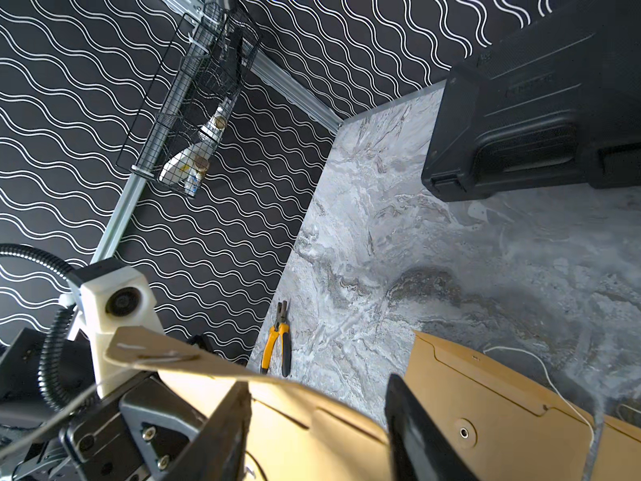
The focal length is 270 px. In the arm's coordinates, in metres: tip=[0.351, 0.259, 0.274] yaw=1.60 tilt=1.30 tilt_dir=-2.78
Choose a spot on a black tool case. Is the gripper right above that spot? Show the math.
Black tool case: at (587, 99)
Going straight down, the gripper lands at: (320, 391)
Error right in the picture ≈ 0.145 m
Error up in the picture ≈ 0.223 m
Picture right, in the arm's axes = (cos(yaw), sin(yaw)) = (cos(1.60), sin(1.60)) = (-0.029, 1.000)
Picture up, in the arm's axes = (-sin(yaw), cos(yaw)) = (-1.000, -0.029)
Move = error right × picture right + error up × picture up = 0.145 × (-0.029, 1.000) + 0.223 × (-1.000, -0.029) = (-0.227, 0.139) m
Target = tip + move = (0.351, 0.259) + (-0.227, 0.139) = (0.124, 0.398) m
Length of the move = √((-0.227)² + 0.139²) = 0.266 m
Lined up (within 0.02 m)? 0.266 ≥ 0.02, so no
